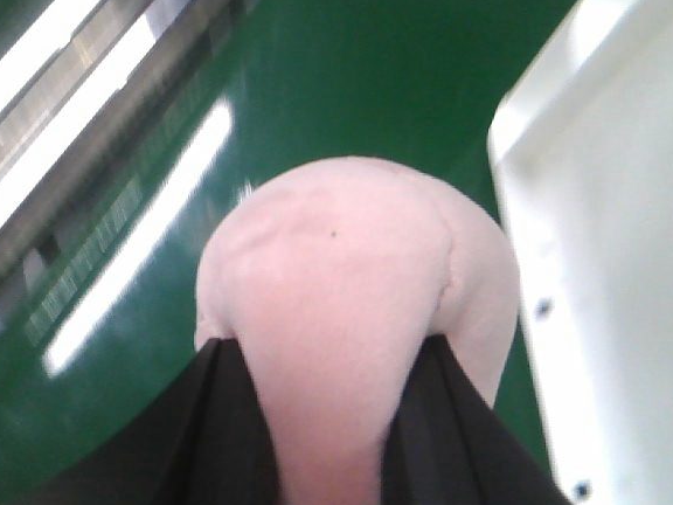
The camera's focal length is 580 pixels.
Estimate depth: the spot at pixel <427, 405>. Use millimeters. 90 mm
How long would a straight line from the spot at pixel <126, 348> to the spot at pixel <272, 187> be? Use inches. 7.3 in
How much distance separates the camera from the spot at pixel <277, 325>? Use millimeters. 94 mm
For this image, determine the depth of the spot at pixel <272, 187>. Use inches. 4.4 in
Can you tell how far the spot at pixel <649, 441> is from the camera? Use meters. 0.232 m
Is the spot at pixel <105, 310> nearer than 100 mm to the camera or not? no
